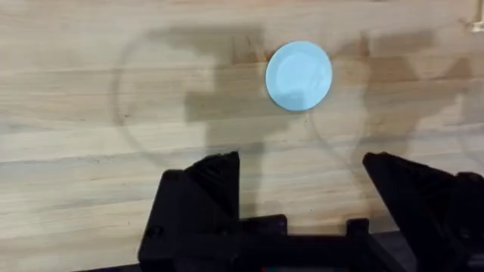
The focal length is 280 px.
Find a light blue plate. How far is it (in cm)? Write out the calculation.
Pixel: (299, 75)
Edge pixels: (298, 41), (298, 111)
Span in pixels = 111 − 41 = 70 px
True span ≈ 11.5 cm
Distance = focal length × true span ÷ span in pixels = 280 × 11.5 ÷ 70 = 46.0 cm
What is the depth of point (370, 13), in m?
0.457
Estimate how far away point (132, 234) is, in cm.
50.5
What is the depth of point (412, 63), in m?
0.488
